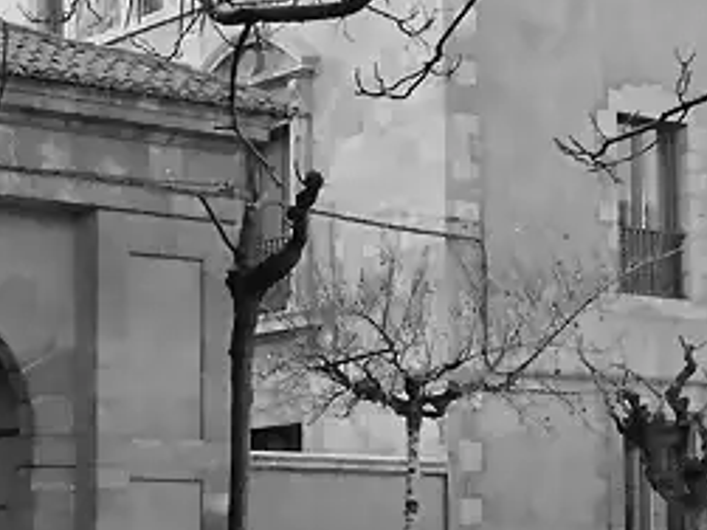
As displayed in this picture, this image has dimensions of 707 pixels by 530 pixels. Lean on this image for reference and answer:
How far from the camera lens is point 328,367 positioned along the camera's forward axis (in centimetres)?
2236

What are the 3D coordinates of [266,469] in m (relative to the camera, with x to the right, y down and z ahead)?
(-1.02, 2.40, 23.12)

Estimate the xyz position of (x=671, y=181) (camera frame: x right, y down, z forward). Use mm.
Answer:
(4474, -1160, 28219)

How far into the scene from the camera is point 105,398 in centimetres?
2099

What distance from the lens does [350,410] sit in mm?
24139

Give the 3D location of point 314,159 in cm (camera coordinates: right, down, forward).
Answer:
(-55, -145, 2733)

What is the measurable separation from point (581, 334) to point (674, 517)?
3.07 meters

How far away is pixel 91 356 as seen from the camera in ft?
69.2

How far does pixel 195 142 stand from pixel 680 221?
28.8 ft

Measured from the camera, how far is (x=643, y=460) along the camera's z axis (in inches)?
1008

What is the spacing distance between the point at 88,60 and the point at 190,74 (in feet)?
3.93

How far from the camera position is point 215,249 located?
22.1m

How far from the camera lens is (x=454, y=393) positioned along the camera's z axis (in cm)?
2154

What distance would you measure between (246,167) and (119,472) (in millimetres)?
3960

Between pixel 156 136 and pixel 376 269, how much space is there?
4.82 metres

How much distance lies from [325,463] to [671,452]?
519 cm

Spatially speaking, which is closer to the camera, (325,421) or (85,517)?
(85,517)

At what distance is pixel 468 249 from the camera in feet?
83.0

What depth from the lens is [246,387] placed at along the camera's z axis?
8487 millimetres

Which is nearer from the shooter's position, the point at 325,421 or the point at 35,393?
the point at 35,393
